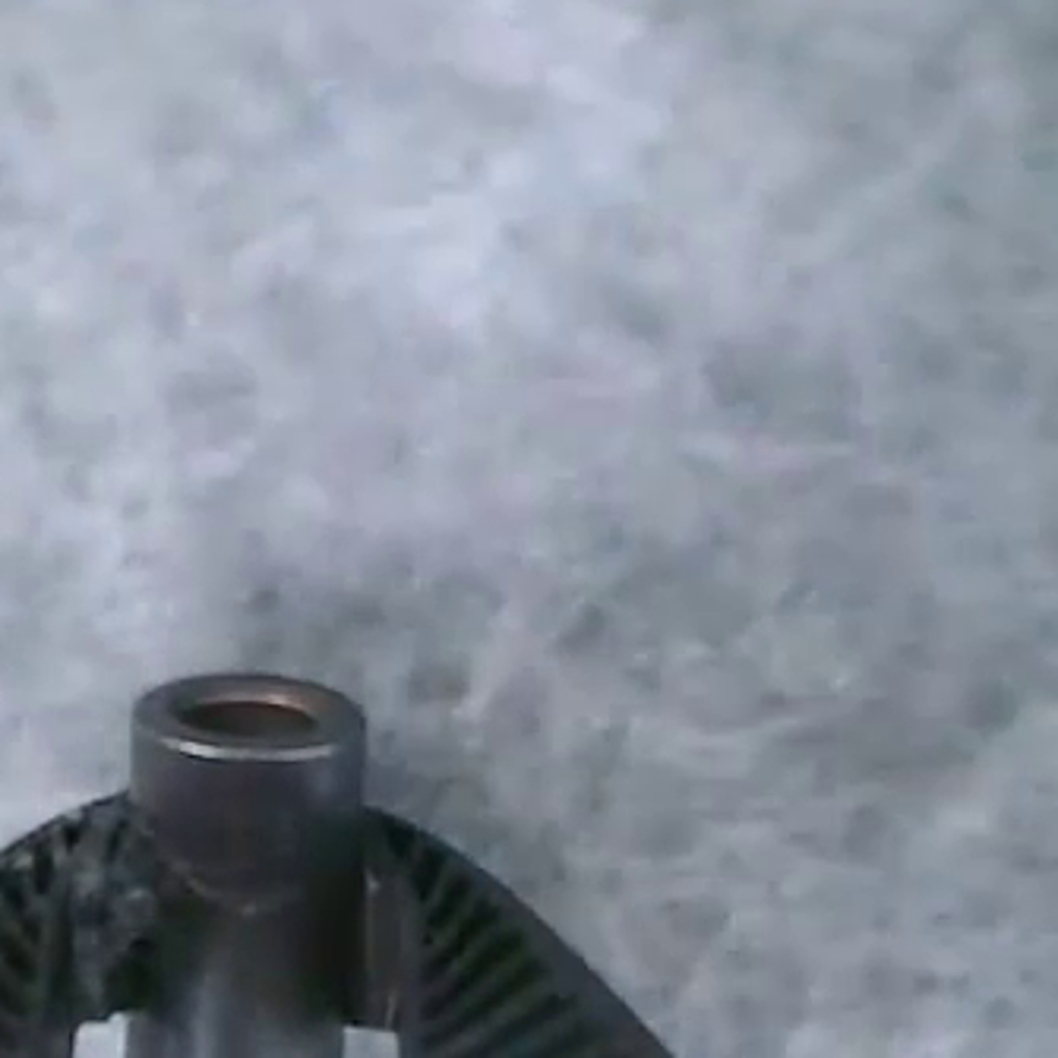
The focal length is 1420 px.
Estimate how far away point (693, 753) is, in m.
0.129
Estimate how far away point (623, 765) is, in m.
0.129
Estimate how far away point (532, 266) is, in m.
0.119
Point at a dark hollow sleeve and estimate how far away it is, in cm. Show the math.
Location: (247, 949)
Edges: (160, 916), (356, 918)
Apparent span = √((356 - 160)² + (918 - 916)²) = 196 px
Actual span ≈ 1.6 cm
Depth = focal length · actual span / apparent span = 1420 · 1.6 / 196 = 11.6 cm
